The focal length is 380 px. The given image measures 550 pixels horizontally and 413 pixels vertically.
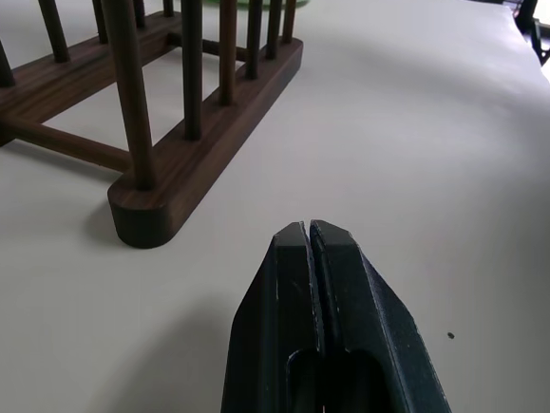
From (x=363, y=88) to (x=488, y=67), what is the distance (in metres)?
0.155

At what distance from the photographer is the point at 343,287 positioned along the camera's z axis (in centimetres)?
6.9

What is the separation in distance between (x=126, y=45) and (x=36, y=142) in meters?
0.095

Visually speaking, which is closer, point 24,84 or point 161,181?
point 161,181

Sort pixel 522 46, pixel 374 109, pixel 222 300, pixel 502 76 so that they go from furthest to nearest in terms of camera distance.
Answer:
1. pixel 522 46
2. pixel 502 76
3. pixel 374 109
4. pixel 222 300

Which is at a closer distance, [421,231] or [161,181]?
[161,181]

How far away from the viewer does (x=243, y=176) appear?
18.0cm

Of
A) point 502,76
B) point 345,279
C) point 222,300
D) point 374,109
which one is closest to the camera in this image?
point 345,279

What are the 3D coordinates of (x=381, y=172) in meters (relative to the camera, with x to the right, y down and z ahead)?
(0.055, -0.018, 0.195)

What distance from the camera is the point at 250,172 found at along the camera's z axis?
18.3cm

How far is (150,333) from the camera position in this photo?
0.115 meters

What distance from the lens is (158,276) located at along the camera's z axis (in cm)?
13.2

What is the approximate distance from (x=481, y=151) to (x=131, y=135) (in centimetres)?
19.9

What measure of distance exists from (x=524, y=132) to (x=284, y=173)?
17.9 centimetres

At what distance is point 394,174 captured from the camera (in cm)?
19.5

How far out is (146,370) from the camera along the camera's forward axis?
0.350ft

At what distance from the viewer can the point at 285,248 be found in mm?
82

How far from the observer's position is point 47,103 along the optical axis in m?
0.194

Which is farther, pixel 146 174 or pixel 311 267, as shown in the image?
pixel 146 174

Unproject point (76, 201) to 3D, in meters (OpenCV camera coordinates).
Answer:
(-0.083, -0.002, 0.155)

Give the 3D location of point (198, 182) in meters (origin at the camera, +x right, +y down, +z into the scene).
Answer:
(-0.032, -0.010, 0.155)

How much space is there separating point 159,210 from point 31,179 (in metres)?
0.073

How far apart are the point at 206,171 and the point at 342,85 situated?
155mm
